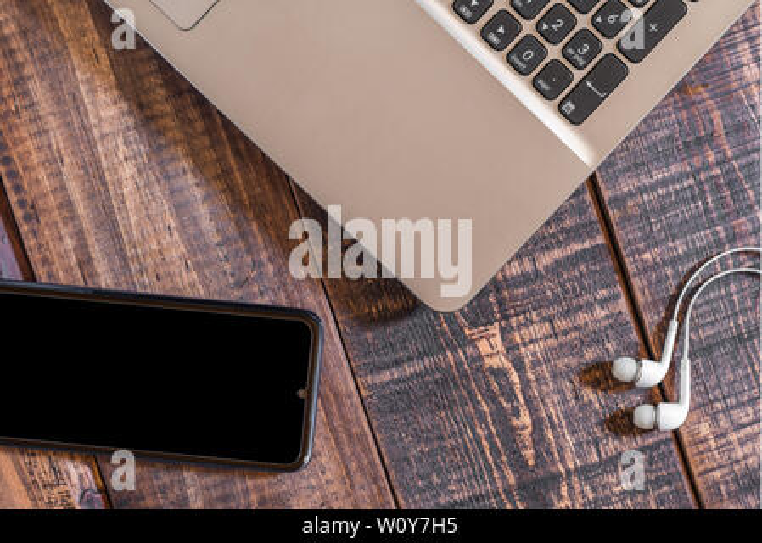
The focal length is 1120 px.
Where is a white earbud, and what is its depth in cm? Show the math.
Location: (667, 409)
Opposite edges: (647, 428), (689, 360)
Span in the image = √((689 - 647)² + (428 - 360)²) = 80 px
True span ≈ 3.7 cm
Distance from the camera = focal length × true span / span in the image = 1120 × 3.7 / 80 = 51.8 cm
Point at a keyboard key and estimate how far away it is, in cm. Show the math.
Location: (593, 89)
Opposite edges: (567, 117), (621, 61)
Span in the image = √((621 - 567)² + (117 - 61)²) = 78 px
True span ≈ 3.2 cm
Distance from the camera = focal length × true span / span in the image = 1120 × 3.2 / 78 = 45.9 cm
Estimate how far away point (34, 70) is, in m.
0.522
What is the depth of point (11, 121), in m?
0.524
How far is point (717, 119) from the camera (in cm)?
53.0
